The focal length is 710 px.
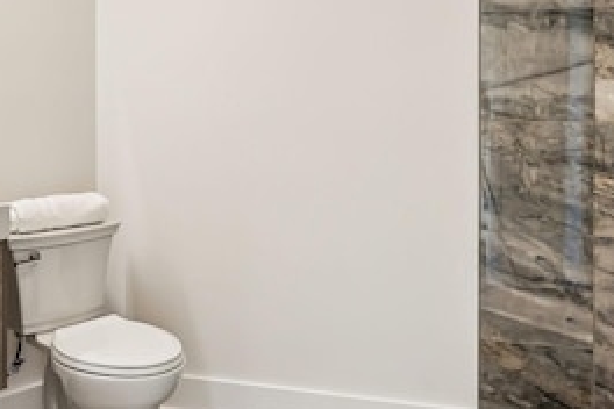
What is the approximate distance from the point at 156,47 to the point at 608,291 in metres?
1.97

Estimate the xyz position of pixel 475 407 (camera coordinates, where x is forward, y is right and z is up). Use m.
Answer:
(2.69, 0.61, -0.73)

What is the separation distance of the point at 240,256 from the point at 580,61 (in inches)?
58.8

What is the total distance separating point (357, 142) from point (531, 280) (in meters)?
0.80

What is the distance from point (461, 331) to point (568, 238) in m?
0.51

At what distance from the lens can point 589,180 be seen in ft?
8.14

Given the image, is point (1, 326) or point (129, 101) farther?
point (129, 101)

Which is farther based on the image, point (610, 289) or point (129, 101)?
point (129, 101)

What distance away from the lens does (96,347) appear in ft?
7.43

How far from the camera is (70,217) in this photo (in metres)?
2.53

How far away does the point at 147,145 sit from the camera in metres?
3.00

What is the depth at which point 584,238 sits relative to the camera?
98.7 inches

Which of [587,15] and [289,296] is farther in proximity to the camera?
[289,296]

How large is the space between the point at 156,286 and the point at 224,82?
934 millimetres

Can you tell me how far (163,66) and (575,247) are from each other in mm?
1755

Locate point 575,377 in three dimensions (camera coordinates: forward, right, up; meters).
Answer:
(2.56, 0.92, -0.59)

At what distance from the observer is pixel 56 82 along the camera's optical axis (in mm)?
2873

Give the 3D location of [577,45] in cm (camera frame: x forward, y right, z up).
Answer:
(245, 94, 56)

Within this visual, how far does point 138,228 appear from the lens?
3066 millimetres

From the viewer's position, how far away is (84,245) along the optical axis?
2.58 m

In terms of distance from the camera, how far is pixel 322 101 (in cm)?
275
